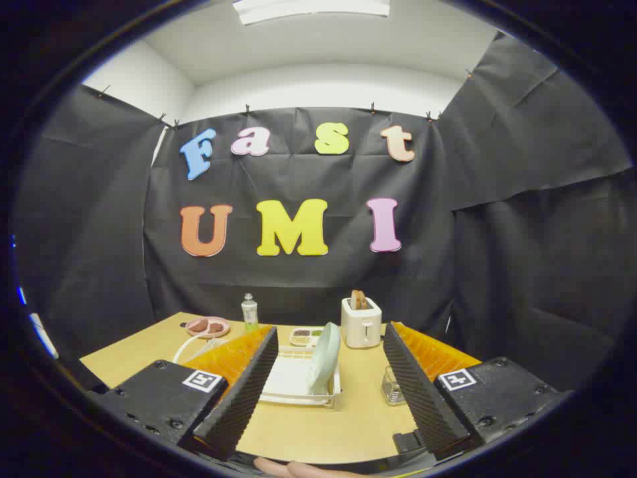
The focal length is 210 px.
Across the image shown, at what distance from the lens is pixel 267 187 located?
1043 millimetres

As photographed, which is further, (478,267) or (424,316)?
(424,316)

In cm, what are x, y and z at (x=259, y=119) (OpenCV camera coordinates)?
(-37.2, -83.1, 106.3)

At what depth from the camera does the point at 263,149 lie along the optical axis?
105.2cm

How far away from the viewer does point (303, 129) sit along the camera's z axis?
107.5 cm

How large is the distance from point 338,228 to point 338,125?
0.708m

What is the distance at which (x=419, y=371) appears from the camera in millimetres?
73

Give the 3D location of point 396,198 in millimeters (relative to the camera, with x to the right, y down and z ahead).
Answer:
(401, -242, 1043)

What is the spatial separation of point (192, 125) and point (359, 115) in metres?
1.097

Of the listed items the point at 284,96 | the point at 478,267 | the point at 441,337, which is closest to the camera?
the point at 478,267

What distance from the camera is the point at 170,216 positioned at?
0.970m

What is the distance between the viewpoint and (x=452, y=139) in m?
0.893

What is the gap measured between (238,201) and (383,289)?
896mm

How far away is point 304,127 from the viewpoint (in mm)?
1076

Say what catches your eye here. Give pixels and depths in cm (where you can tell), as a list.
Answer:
- small tray (304, 336): 75.1 cm
- white toaster (361, 323): 65.7 cm
- pink dish (208, 326): 75.1 cm
- table (134, 352)
- white dish rack (292, 388): 39.3 cm
- clear bottle (249, 312)

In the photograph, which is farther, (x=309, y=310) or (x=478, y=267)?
(x=309, y=310)

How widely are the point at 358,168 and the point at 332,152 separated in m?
0.180

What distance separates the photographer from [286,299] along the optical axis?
99.2 centimetres
